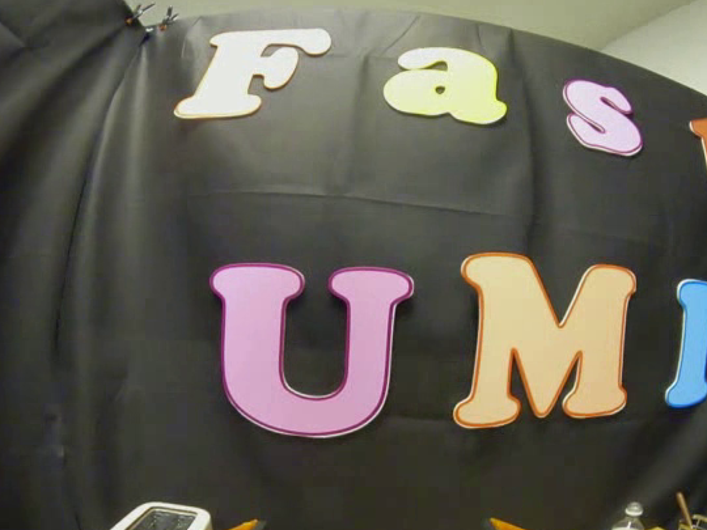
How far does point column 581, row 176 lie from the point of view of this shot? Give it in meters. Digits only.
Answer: 0.710
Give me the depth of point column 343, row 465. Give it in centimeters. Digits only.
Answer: 60.2
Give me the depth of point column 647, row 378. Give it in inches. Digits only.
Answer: 25.1
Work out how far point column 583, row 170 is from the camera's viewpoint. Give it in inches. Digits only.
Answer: 28.1
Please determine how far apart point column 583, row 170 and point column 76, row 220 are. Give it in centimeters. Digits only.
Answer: 98.1
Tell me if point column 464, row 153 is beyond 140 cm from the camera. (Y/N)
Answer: N.
